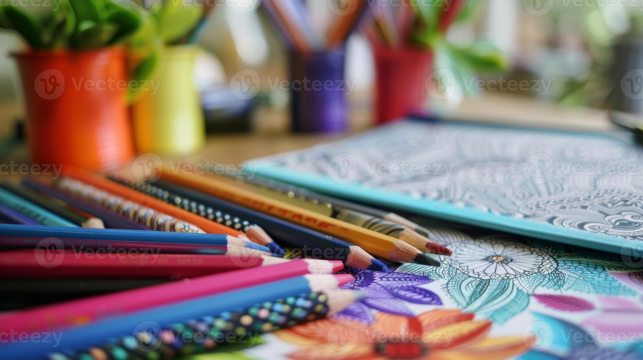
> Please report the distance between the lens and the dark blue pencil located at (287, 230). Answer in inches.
13.0 inches.
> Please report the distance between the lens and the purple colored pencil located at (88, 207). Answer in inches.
14.3 inches.
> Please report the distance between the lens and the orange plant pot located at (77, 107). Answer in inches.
17.8 inches.
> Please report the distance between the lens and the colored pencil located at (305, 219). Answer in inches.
13.4 inches.
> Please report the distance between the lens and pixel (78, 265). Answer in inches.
11.6 inches.
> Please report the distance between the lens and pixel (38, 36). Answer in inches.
17.2 inches.
